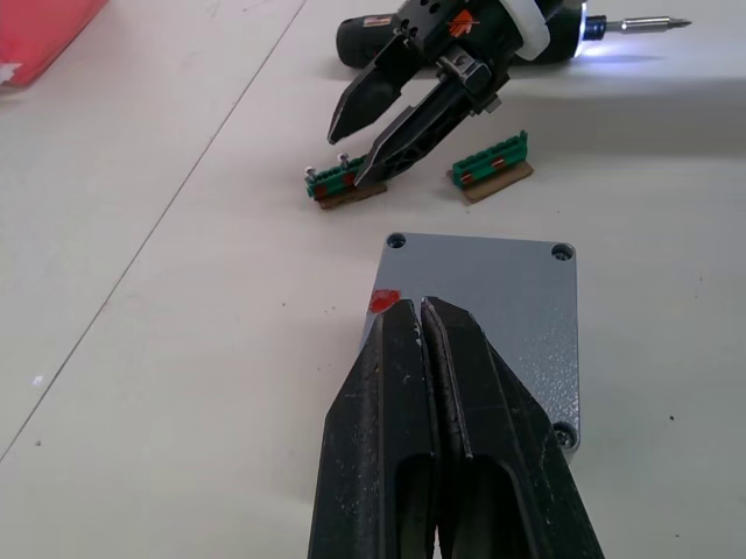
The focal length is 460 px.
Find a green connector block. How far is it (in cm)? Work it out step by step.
Position in the image: (483, 165)
Edges: (452, 180), (527, 144)
Size in pixels = sqrt((527 - 452)^2 + (180 - 144)^2) = 83 px
True size ≈ 4.9 cm
Distance from the camera = focal length * true size / size in pixels = 460 * 4.9 / 83 = 27.2 cm
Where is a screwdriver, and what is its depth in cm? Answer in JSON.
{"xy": [361, 35], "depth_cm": 33.6}
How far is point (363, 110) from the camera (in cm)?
27.4
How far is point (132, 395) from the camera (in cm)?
22.7
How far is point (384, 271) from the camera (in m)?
0.177
